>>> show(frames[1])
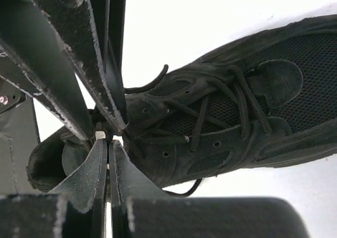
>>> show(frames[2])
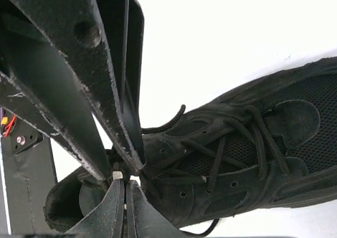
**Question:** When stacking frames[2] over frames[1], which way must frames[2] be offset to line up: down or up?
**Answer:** up

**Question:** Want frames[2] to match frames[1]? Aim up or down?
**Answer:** down

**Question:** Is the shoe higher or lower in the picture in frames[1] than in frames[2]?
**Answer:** higher

